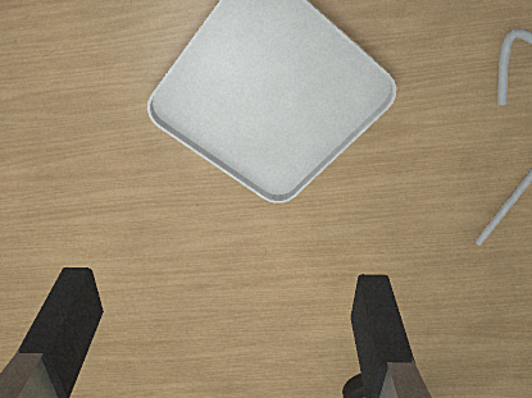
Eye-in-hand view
The left-right offset of the tray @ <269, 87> with respect to the end effector is 13mm right.
The lateral offset of pixel <166, 99> from the gripper fingertips is 73mm left.
